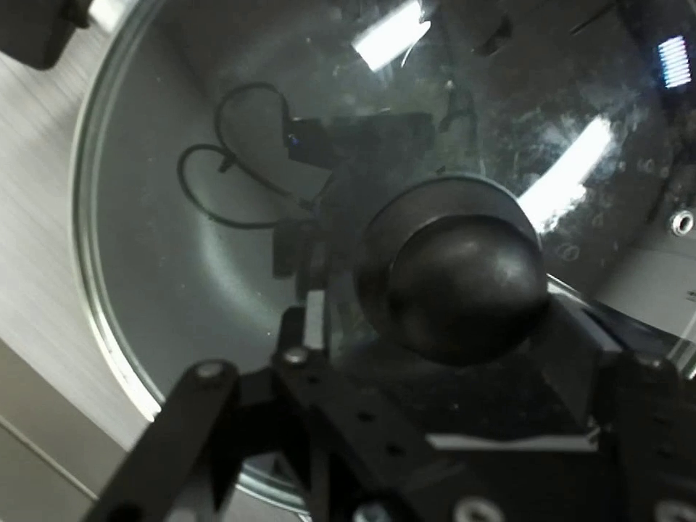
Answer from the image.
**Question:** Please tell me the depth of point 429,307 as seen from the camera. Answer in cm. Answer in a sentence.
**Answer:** The distance between the lens and point 429,307 is 15.0 centimeters.

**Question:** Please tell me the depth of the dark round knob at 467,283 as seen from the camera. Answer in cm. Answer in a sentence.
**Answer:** The distance between the lens and the dark round knob at 467,283 is 14.9 centimeters.

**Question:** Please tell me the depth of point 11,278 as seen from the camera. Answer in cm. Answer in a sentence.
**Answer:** The distance between the lens and point 11,278 is 29.6 centimeters.

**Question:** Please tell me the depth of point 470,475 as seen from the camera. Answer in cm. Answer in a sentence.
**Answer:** The distance between the lens and point 470,475 is 8.0 centimeters.

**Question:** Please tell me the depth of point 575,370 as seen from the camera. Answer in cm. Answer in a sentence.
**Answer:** The distance between the lens and point 575,370 is 14.4 centimeters.

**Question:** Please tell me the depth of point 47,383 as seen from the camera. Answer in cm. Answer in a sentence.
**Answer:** The distance between the lens and point 47,383 is 31.7 centimeters.

